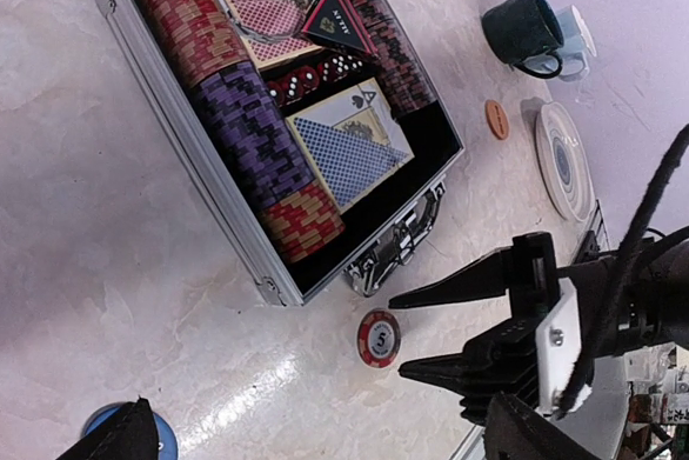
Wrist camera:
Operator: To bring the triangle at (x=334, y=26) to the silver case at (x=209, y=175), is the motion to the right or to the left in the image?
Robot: left
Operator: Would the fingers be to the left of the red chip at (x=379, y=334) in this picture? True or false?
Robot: true
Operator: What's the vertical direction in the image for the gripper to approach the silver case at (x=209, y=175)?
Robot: up
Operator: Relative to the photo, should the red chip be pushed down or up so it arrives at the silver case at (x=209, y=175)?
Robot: up
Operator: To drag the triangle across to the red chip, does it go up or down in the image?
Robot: down
